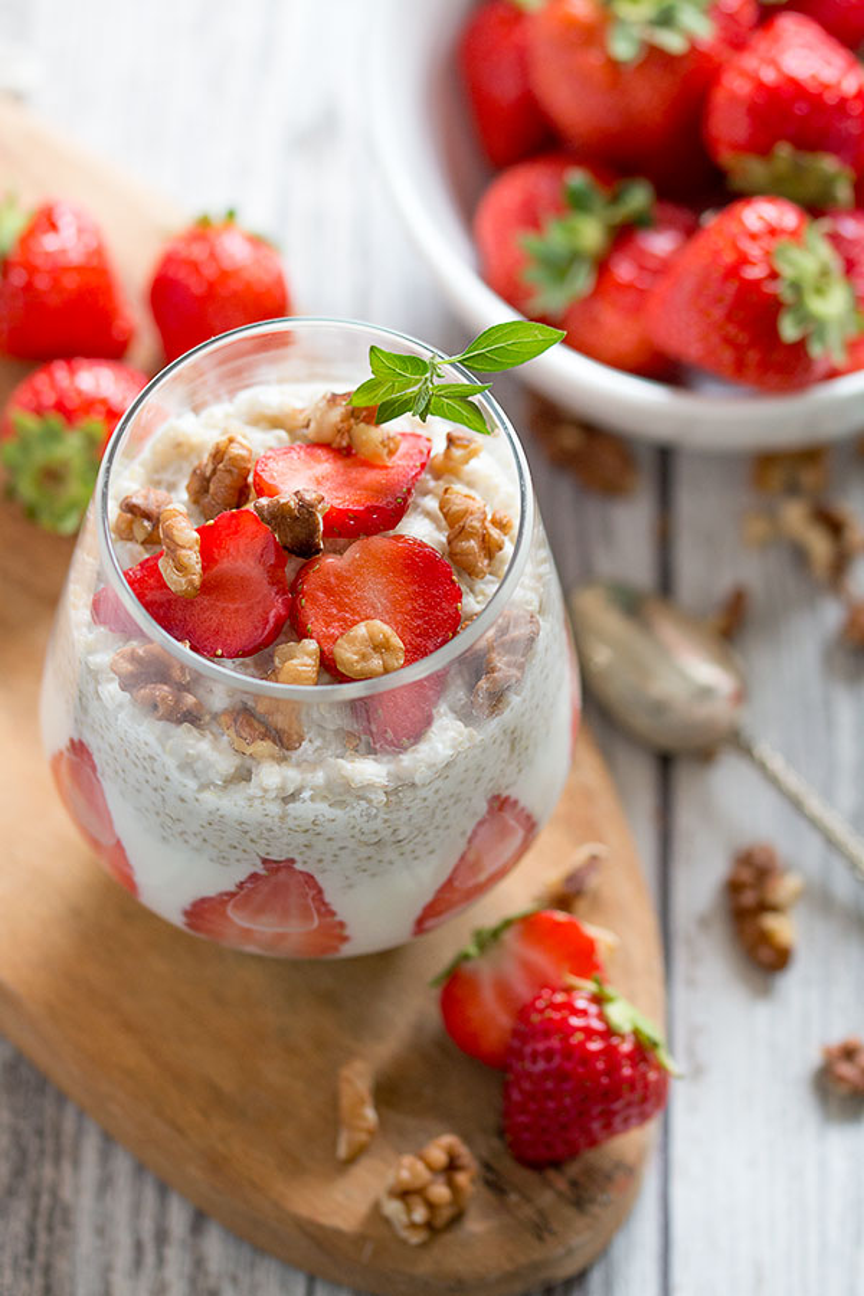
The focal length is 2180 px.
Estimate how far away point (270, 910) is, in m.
0.371
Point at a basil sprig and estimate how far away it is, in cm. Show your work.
Location: (429, 382)
Edges: (352, 403), (563, 336)
Apparent size = sqrt((563 - 352)^2 + (403 - 336)^2) = 221 px
True size ≈ 3.6 cm
Distance = focal length * true size / apparent size = 2180 * 3.6 / 221 = 35.5 cm
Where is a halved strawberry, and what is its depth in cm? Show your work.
Location: (222, 594)
Edges: (98, 622), (284, 572)
Apparent size = sqrt((284 - 98)^2 + (622 - 572)^2) = 193 px
True size ≈ 3.1 cm
Distance = focal length * true size / apparent size = 2180 * 3.1 / 193 = 35.0 cm
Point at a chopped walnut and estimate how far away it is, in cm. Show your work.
Location: (763, 906)
Edges: (755, 846), (772, 971)
Apparent size = sqrt((772 - 755)^2 + (971 - 846)^2) = 126 px
True size ≈ 2.7 cm
Distance = focal length * true size / apparent size = 2180 * 2.7 / 126 = 46.7 cm
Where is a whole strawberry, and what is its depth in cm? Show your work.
Location: (581, 1073)
Edges: (517, 1159), (630, 1004)
Apparent size = sqrt((630 - 517)^2 + (1159 - 1004)^2) = 192 px
True size ≈ 3.5 cm
Distance = focal length * true size / apparent size = 2180 * 3.5 / 192 = 39.7 cm
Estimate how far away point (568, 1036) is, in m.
0.400
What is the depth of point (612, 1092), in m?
0.397
